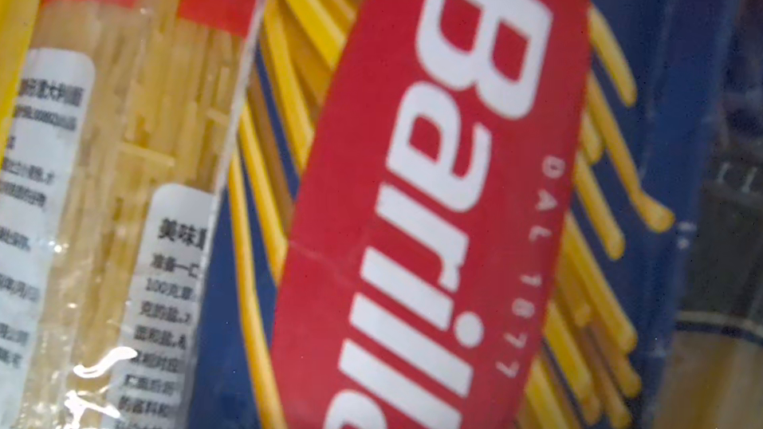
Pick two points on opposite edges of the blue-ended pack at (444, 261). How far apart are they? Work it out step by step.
Real size: about 6.0 cm
Edge pixels: (218, 216), (673, 308)
Apparent size = sqrt((673 - 218)^2 + (308 - 216)^2) = 464 px
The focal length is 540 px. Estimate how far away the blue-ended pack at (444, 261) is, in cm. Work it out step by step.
Distance from the camera = focal length * real size / apparent size = 540 * 6.0 / 464 = 7.0 cm
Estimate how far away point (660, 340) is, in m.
0.070
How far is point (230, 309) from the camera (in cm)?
6.9
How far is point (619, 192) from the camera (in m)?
0.067
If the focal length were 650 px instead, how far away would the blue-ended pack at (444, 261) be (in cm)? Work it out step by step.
Distance from the camera = focal length * real size / apparent size = 650 * 6.0 / 464 = 8.4 cm
